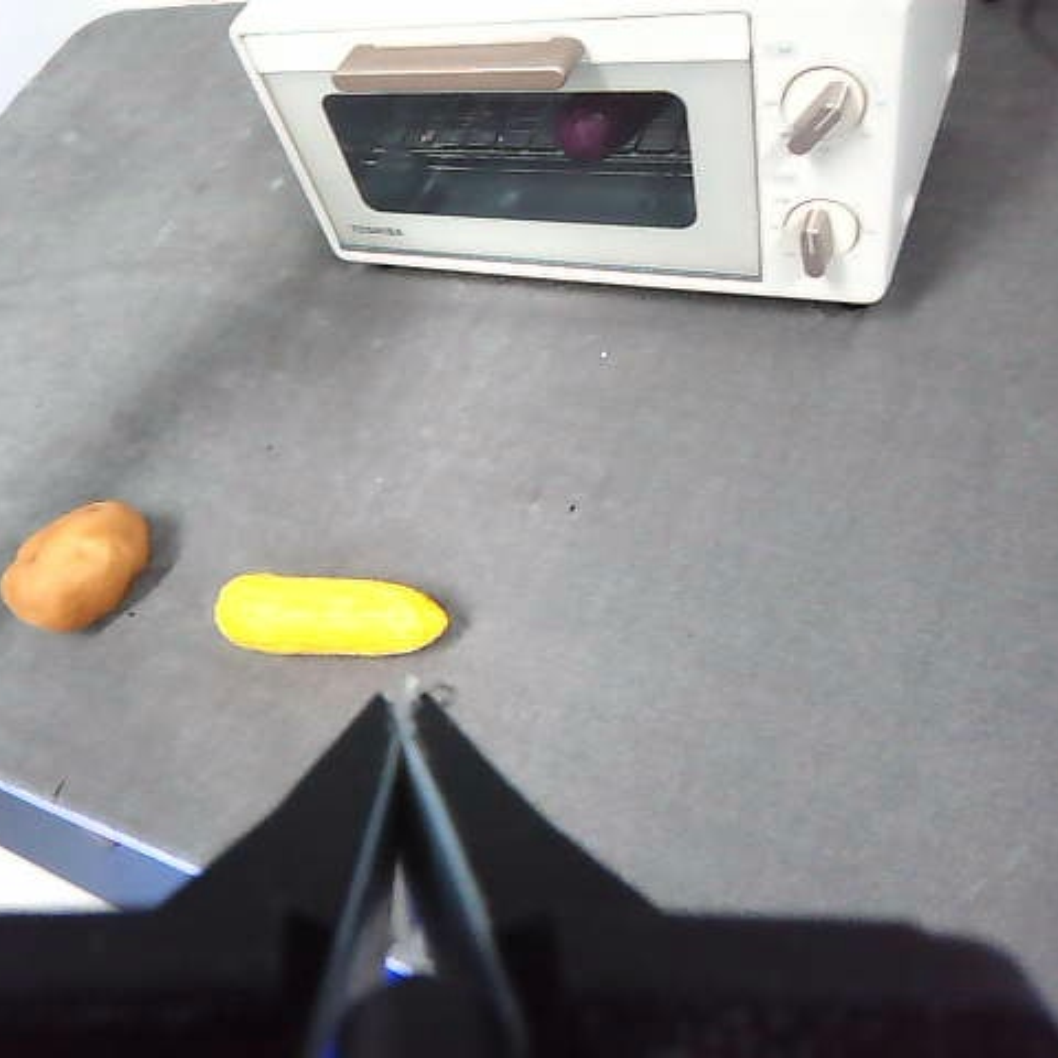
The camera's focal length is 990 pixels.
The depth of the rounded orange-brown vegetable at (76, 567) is 59 centimeters.
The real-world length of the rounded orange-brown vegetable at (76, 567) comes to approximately 9 centimeters.
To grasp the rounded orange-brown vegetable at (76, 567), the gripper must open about 6 centimeters.
